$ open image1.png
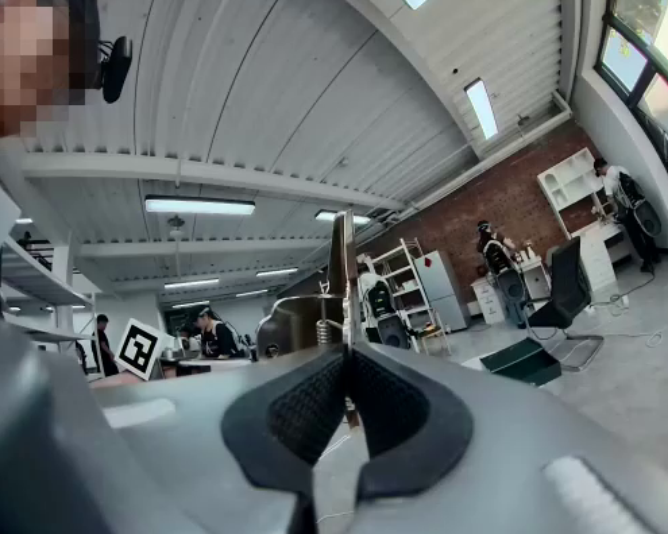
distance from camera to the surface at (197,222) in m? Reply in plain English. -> Depth: 2.74 meters.
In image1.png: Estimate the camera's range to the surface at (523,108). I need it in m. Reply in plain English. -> Its depth is about 1.76 meters.
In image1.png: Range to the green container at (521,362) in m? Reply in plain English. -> It's 0.54 meters away.
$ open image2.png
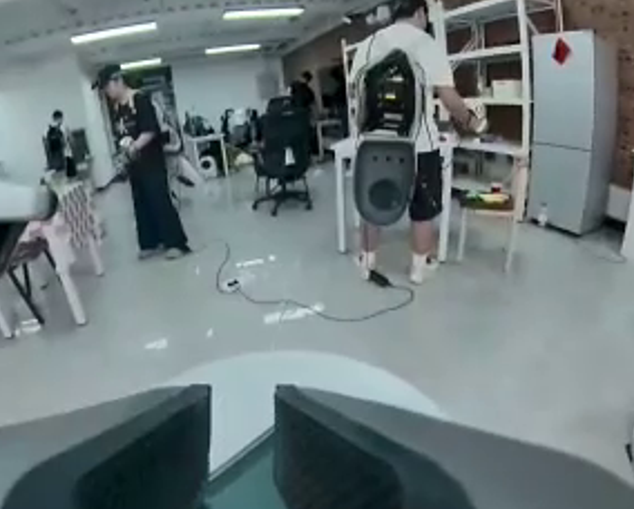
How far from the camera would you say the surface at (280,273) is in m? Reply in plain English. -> Somewhere near 2.26 meters.
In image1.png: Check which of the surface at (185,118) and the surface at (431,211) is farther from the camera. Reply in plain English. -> That would be the surface at (431,211).
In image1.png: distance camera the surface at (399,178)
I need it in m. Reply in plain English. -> The depth is 3.18 meters.
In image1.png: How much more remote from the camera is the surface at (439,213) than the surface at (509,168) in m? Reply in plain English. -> By about 1.12 meters.
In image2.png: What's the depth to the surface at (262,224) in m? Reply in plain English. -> 3.15 meters, roughly.
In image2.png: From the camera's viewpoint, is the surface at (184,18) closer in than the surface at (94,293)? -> No.
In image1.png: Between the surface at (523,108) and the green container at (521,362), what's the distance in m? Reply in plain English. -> Around 3.68 meters.
